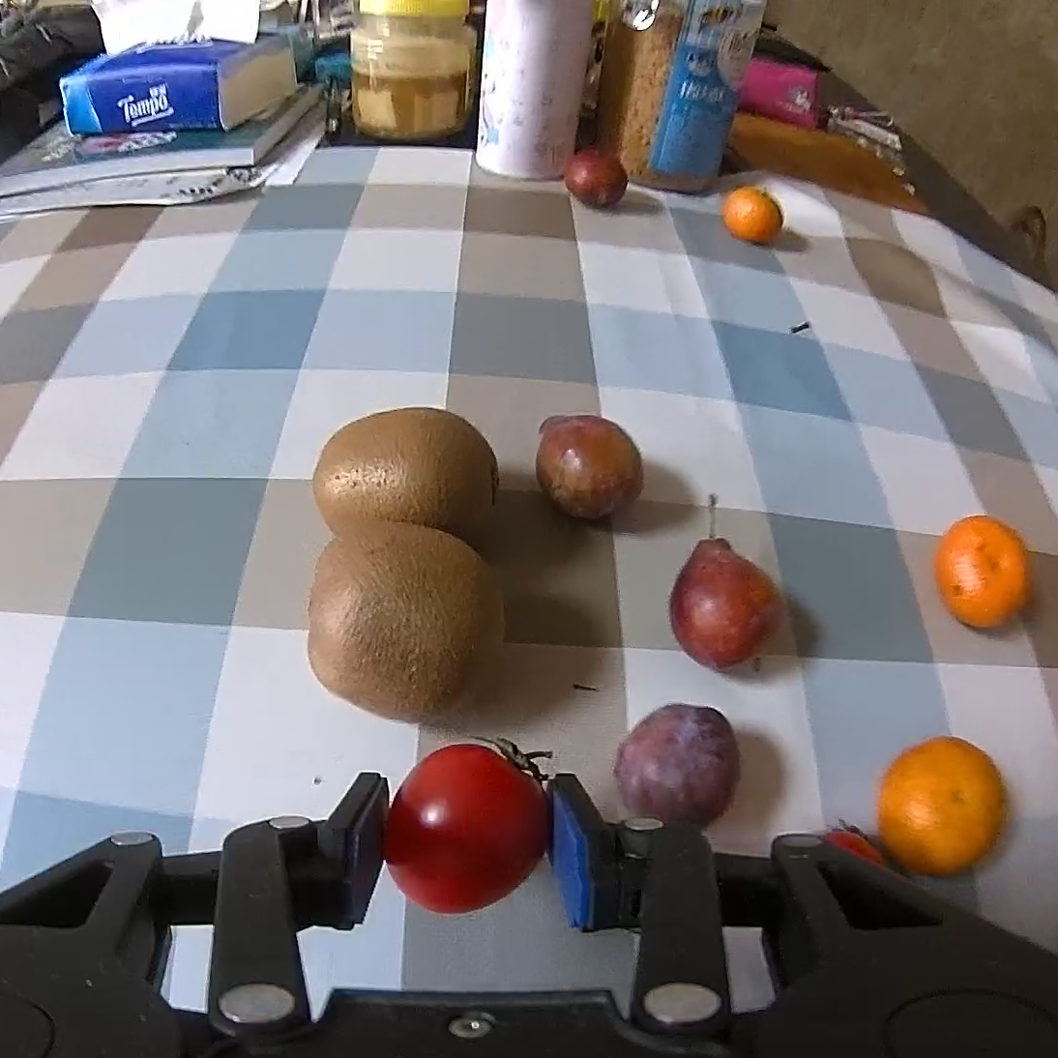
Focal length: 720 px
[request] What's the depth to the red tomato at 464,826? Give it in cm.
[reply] 13.4 centimeters.
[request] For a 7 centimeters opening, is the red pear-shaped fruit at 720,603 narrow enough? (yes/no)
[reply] Yes.
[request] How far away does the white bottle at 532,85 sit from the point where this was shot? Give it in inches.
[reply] 13.6 inches.
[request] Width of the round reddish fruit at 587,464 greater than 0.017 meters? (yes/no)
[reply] Yes.
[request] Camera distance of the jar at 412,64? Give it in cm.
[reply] 37.5 centimeters.
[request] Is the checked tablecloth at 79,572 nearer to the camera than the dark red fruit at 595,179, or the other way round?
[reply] The checked tablecloth.
